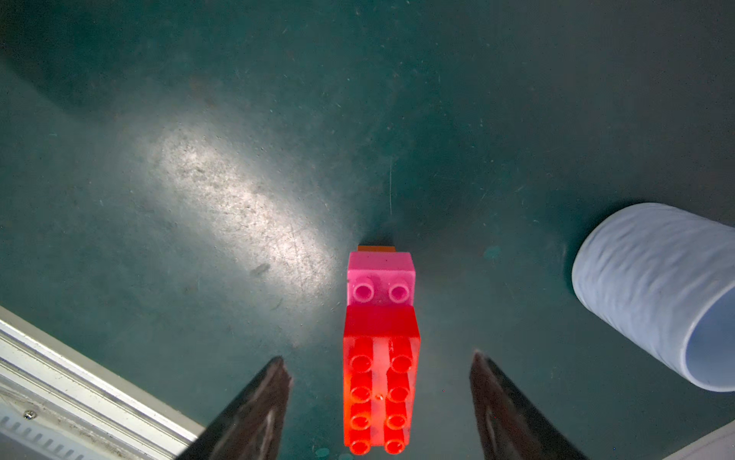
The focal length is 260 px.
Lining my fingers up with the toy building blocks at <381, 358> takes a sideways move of 0.004 meters to the right.
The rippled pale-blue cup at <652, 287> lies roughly 0.212 meters from the fingertips.
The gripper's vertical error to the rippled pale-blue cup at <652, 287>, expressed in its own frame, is 0.026 meters down.
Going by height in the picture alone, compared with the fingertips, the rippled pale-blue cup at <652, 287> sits higher.
